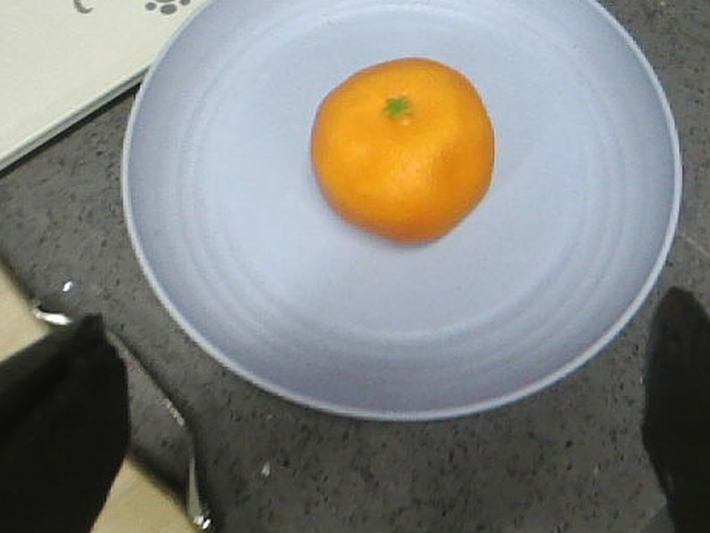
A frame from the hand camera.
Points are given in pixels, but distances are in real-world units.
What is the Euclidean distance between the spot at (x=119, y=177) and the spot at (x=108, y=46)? 6.8 cm
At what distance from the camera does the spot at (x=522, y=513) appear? 28.3 cm
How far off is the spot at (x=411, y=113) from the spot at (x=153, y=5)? 16.8 cm
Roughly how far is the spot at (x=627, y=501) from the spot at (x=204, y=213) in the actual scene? 20.0 cm
